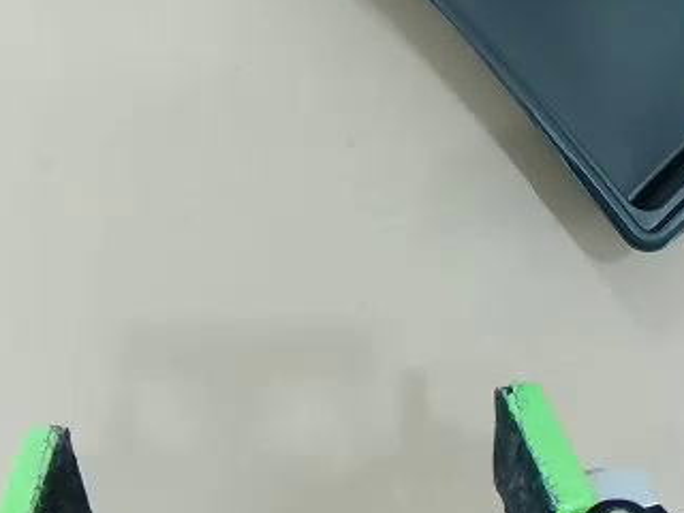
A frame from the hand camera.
- Can you tell if the spot at pixel column 118, row 328 is more than 5 in away from the camera?
- yes
- distance from camera to the spot at pixel column 601, row 434? Give it in inches. Roughly is fine. Tell me briefly.
- About 10 in from the camera.
- What's the camera depth reading for the spot at pixel column 434, row 236? Give it in inches. Roughly is fine. Tell me briefly.
- Somewhere near 10 in.
- How far does the spot at pixel column 471, row 182 lie from the point of view of this shot? Give it in inches. Roughly is fine. Tell me briefly.
- 10 in from the camera.
- Estimate depth: the spot at pixel column 328, row 338. Give it in inches. Roughly is fine. Tell me briefly.
- 10 in or so.
- At what distance from the camera does the spot at pixel column 16, row 3 appear? Give it in inches. Roughly is fine. Tell me briefly.
- Maybe 10 in.
- Depth estimate for the spot at pixel column 482, row 238, please. Give it in inches. Roughly is fine. Tell me briefly.
- 10 in or so.
